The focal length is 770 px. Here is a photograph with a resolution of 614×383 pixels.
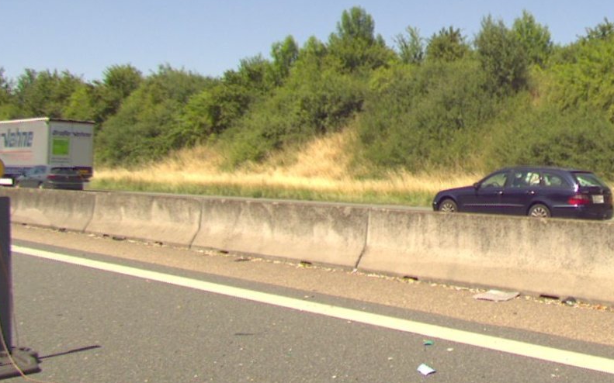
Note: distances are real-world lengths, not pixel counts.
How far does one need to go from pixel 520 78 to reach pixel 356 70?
58.0ft

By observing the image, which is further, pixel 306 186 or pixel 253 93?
pixel 253 93

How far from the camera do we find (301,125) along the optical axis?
50567 mm

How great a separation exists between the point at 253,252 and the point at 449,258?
3.77 meters

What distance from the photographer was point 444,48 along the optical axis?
51548 mm

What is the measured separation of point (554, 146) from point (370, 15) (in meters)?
33.5

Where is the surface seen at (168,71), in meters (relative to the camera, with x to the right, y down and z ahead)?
(-11.43, -9.97, 69.13)

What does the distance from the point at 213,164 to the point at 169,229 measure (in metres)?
41.7

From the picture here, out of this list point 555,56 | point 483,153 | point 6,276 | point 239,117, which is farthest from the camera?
point 239,117

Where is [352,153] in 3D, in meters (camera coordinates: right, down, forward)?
(2.70, -2.15, 45.33)

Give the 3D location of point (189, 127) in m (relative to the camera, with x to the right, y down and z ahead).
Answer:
(-8.44, -4.65, 60.09)

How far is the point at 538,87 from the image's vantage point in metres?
40.1

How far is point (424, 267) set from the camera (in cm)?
904

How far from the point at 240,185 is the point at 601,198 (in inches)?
1181

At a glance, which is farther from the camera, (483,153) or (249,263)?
(483,153)

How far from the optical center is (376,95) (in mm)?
46800

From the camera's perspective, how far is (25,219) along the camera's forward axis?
18.8 m

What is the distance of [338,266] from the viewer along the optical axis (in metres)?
10.3

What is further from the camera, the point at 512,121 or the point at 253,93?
the point at 253,93

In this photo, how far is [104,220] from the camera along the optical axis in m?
15.9

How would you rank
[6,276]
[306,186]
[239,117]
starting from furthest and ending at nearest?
1. [239,117]
2. [306,186]
3. [6,276]

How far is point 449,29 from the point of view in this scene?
53749 mm

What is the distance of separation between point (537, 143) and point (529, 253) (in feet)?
82.6
